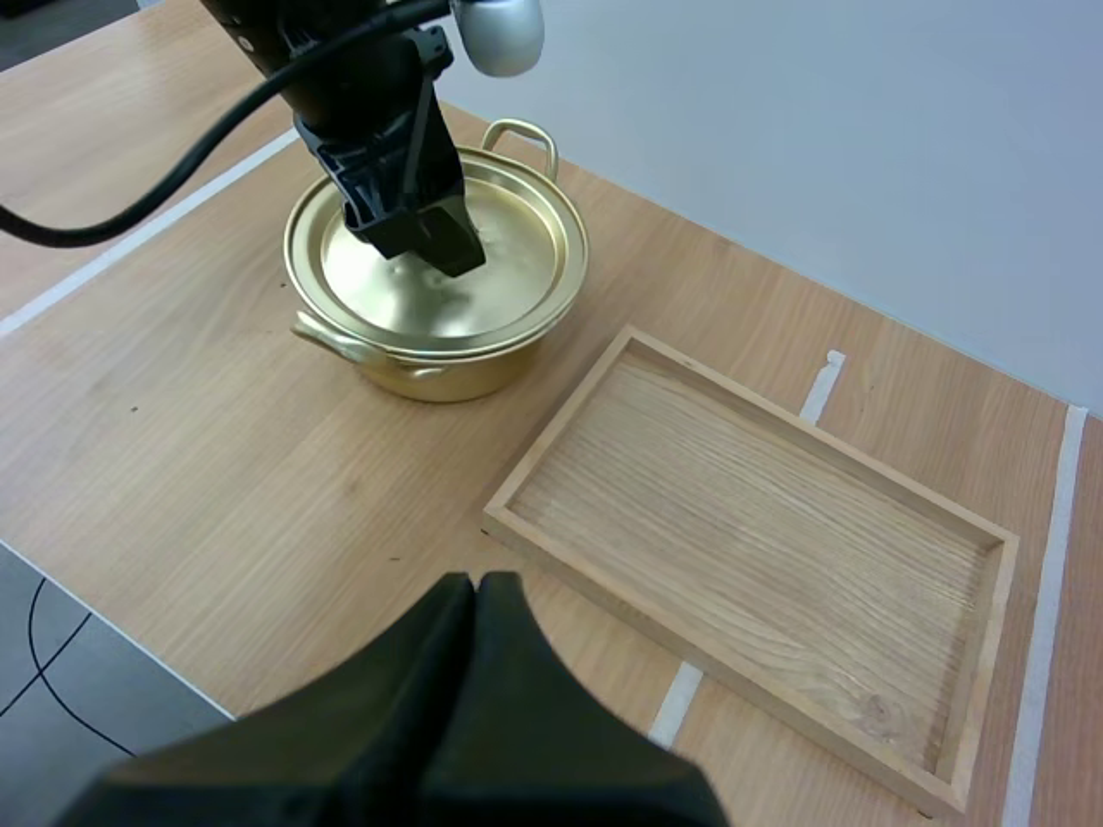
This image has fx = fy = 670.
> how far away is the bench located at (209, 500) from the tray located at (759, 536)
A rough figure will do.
30 centimeters
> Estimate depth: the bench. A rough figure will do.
36 centimeters
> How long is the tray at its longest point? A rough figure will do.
26 centimeters
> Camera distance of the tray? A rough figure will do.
38 centimeters
